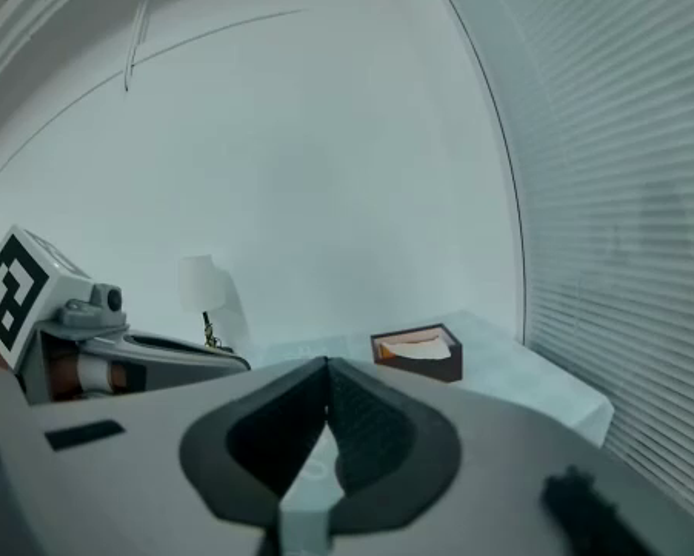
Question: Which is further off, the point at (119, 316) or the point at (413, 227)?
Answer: The point at (413, 227)

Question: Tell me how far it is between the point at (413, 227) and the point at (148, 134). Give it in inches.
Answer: 45.4 in

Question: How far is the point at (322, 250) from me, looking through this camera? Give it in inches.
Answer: 31.8 in

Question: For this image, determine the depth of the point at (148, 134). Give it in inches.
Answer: 25.7 in

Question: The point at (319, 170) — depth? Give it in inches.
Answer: 29.8 in

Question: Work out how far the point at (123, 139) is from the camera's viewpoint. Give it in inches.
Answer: 25.2 in

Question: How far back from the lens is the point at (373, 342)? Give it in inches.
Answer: 23.7 in

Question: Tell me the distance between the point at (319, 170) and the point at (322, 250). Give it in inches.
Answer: 11.3 in

